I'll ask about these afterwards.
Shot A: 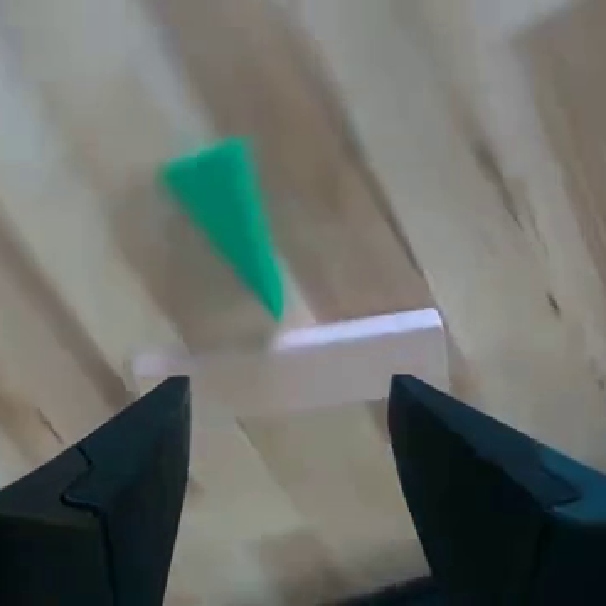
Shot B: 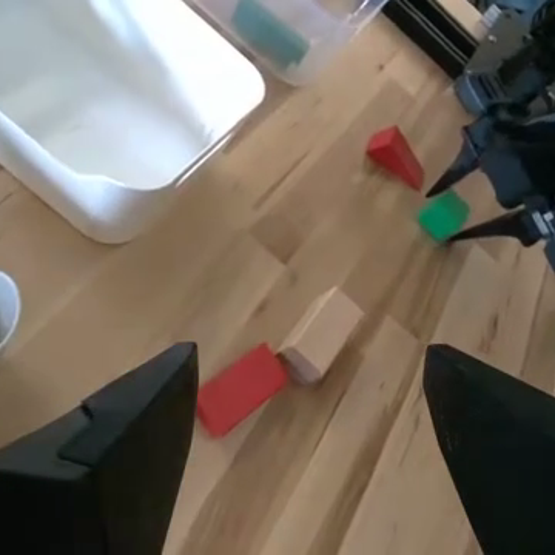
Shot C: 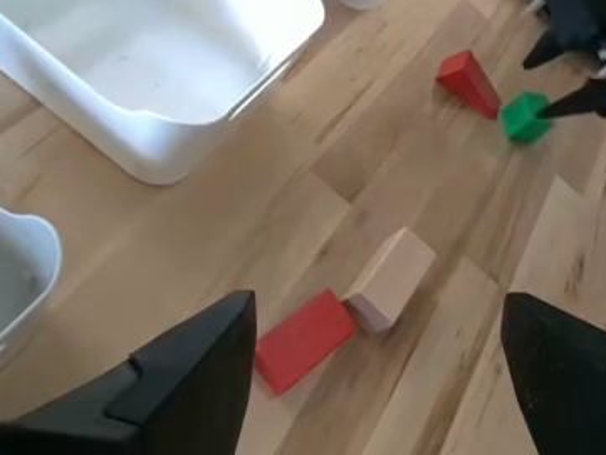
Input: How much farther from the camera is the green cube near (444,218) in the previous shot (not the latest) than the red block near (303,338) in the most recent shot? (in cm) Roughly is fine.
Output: 15 centimetres
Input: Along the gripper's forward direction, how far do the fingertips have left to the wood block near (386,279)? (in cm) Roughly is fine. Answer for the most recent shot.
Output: about 20 centimetres
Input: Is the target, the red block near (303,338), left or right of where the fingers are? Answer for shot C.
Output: left
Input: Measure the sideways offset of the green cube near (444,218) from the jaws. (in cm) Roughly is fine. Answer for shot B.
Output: right by 14 centimetres
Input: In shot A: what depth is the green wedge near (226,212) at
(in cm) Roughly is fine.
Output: about 18 centimetres
